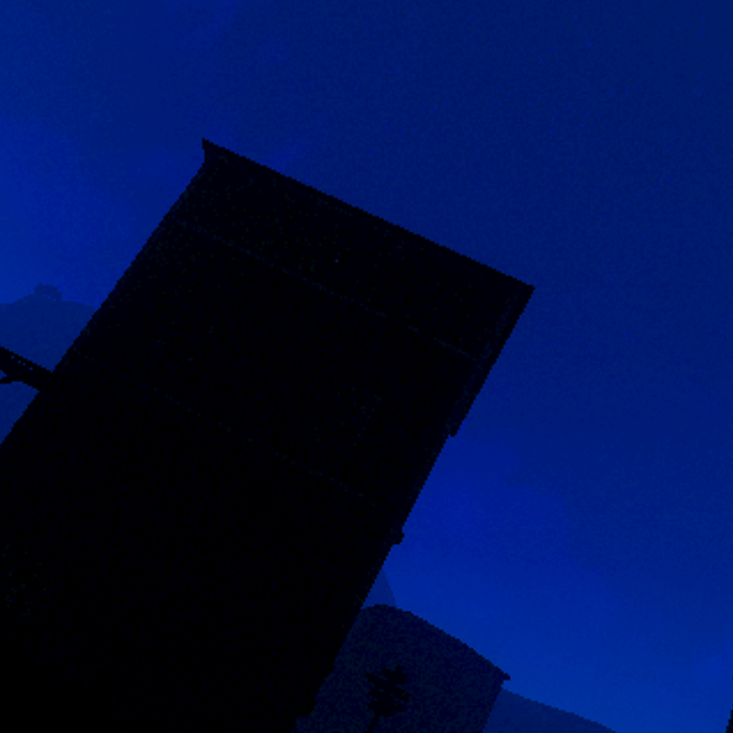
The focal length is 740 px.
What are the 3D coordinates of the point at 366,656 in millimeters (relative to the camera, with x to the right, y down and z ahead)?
(8, 15946, 38954)

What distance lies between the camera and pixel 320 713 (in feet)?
129

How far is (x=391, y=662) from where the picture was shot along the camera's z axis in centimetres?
3916

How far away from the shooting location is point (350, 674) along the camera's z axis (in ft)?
126

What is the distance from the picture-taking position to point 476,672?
40120 millimetres

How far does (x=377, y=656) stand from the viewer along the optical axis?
128ft

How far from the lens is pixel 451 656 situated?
1581 inches

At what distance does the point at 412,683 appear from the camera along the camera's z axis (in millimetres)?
39009

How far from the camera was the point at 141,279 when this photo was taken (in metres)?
16.7

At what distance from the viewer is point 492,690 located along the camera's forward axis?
39970mm
